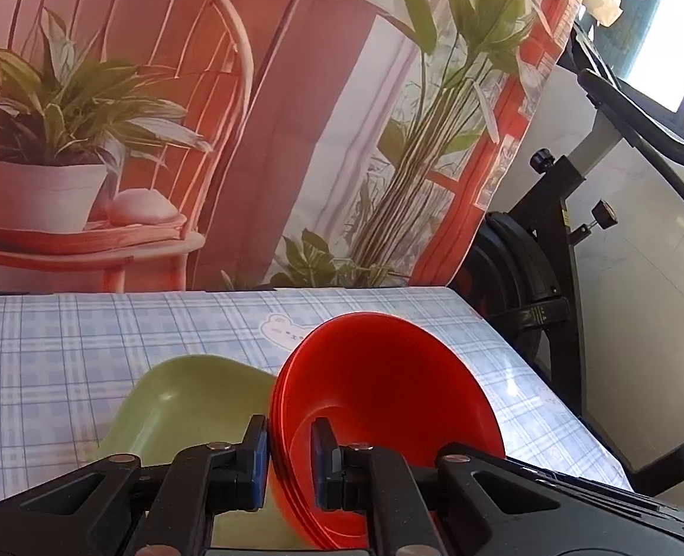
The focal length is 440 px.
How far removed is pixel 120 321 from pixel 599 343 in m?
1.067

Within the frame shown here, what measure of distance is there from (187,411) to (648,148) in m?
1.035

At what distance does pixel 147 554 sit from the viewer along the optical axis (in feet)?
0.170

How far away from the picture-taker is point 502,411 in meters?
0.460

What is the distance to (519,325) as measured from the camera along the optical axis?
838mm

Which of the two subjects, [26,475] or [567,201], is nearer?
[26,475]

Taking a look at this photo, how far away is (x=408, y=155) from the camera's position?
656mm

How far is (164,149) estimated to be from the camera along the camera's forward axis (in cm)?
46.2

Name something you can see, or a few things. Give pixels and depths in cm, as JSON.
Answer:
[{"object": "exercise bike", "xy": [561, 261], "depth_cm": 80.9}, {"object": "green plate", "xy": [201, 411], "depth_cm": 27.7}]

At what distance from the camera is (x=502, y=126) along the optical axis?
711 mm

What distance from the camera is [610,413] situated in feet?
3.057

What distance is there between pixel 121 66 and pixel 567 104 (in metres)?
1.109

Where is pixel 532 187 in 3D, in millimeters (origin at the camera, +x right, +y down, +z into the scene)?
(442, -213, 944)

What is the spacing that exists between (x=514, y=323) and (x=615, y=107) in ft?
1.547

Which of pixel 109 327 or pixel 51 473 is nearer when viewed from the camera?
pixel 51 473

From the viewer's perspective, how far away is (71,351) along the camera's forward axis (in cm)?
29.7

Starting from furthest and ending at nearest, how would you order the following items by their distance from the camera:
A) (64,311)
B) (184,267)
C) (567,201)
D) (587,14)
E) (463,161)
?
(587,14), (567,201), (463,161), (184,267), (64,311)

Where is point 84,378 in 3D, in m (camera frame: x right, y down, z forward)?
(-0.190, 0.072, 0.282)
